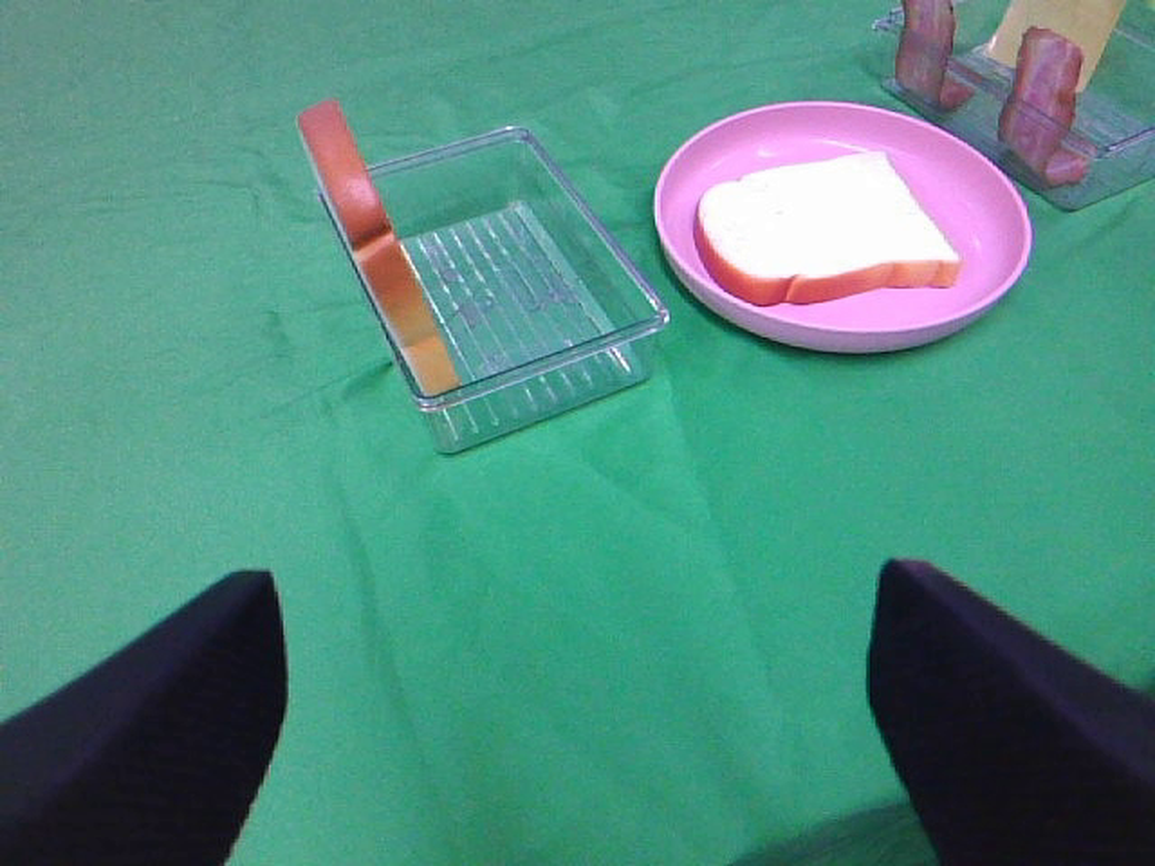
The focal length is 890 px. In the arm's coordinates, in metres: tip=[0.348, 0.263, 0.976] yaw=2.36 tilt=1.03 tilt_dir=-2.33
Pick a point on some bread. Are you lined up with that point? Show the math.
Bread: pixel (803, 233)
Going straight down, the gripper lands: below the picture
Error right in the picture: about 0.129 m
Error up in the picture: about 0.338 m
Picture right, in the arm's axes = (cos(yaw), sin(yaw)) = (cos(2.36), sin(2.36)) = (-0.710, 0.704)
Picture up, in the arm's axes = (-sin(yaw), cos(yaw)) = (-0.704, -0.710)
Move = error right * picture right + error up * picture up = 0.129 * (-0.710, 0.704) + 0.338 * (-0.704, -0.710) = (-0.330, -0.149) m
New position = tip + move = (0.348, 0.263) + (-0.330, -0.149) = (0.018, 0.114) m
Distance to move = sqrt((-0.330)^2 + (-0.149)^2) = 0.362 m
Lined up (within 0.02 m)? 0.362 >= 0.02, so no
